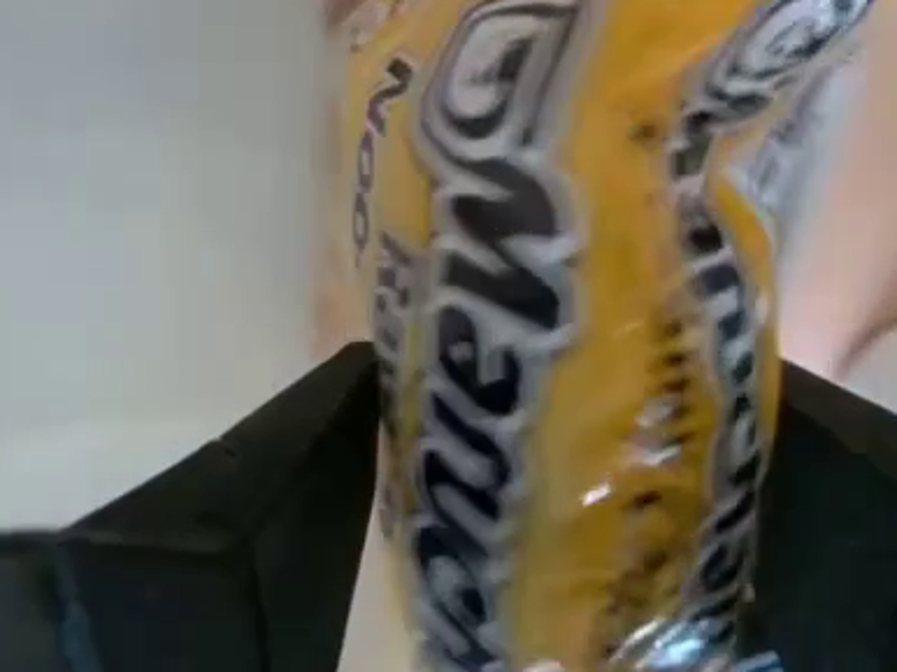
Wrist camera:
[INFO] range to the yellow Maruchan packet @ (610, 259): 69 millimetres
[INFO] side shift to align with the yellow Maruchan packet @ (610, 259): right by 3 millimetres
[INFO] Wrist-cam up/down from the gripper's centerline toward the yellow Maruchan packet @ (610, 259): up
